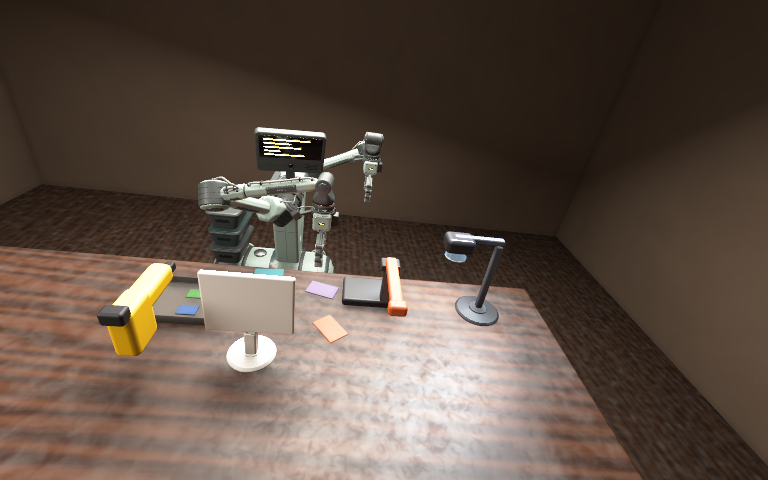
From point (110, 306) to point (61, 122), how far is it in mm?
3132

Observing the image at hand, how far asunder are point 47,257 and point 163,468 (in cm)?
90.9

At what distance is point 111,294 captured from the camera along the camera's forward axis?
1.080 m

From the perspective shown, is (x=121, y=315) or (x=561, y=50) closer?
(x=121, y=315)

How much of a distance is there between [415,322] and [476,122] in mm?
2383

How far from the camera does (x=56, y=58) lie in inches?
104.37

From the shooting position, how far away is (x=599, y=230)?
3.090 metres

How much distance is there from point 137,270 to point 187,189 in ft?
7.590

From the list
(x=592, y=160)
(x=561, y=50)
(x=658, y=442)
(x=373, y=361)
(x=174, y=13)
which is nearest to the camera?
(x=373, y=361)

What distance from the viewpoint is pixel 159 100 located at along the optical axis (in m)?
2.836

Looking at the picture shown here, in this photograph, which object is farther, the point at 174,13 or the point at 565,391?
the point at 174,13

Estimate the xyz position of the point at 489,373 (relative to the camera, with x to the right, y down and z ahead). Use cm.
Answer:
(30.1, 38.1, 102.7)

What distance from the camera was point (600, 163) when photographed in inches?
124.22

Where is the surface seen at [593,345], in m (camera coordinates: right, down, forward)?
(1.372, 0.691, 2.356)

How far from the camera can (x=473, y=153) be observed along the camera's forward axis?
3202mm

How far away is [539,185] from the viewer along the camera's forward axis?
133.80 inches

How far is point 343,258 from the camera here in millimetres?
2807

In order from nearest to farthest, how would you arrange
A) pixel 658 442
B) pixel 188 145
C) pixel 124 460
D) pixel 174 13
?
pixel 124 460, pixel 658 442, pixel 174 13, pixel 188 145

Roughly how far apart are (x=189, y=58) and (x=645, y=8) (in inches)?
135.46

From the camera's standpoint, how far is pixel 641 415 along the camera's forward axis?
1.932 meters

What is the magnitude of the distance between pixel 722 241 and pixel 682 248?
0.246 metres

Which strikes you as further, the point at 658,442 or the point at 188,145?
the point at 188,145

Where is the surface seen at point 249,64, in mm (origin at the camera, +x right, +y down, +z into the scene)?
(-1025, -1337, 2742)
